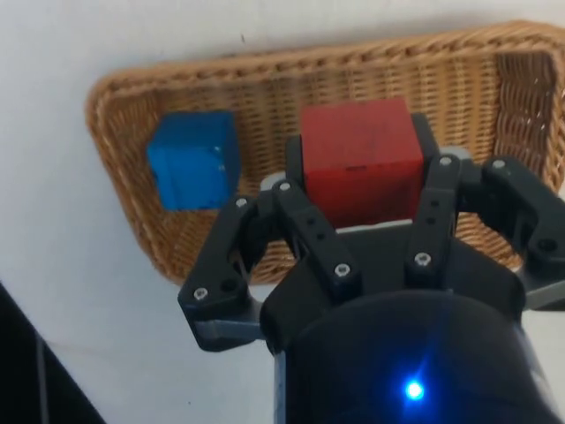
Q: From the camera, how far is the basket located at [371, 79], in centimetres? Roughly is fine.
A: approx. 37 centimetres
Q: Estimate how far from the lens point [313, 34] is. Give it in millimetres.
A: approx. 361 millimetres
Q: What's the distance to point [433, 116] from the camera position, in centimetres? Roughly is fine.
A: approx. 39 centimetres
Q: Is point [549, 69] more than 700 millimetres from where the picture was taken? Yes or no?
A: no
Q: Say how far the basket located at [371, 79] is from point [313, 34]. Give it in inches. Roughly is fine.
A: approx. 2 inches
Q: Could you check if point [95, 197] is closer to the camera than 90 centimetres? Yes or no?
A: yes
